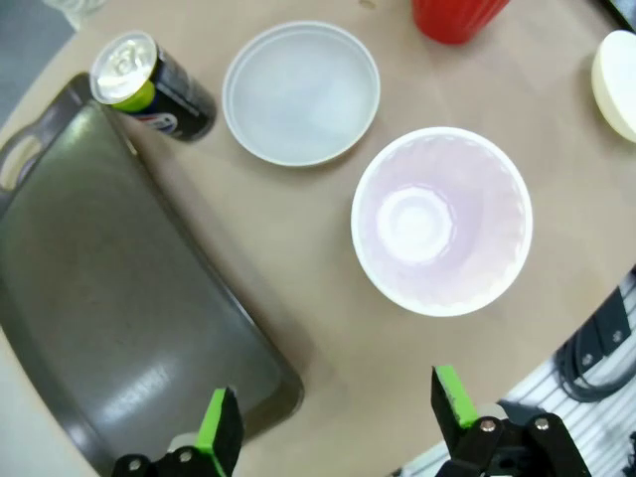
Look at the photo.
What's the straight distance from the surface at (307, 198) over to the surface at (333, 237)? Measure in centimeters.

Approx. 4 cm.

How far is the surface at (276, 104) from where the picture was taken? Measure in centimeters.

Approx. 28 cm.

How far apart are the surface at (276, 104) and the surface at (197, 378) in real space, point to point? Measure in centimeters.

Approx. 24 cm.

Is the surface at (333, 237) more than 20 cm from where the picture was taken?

Yes.

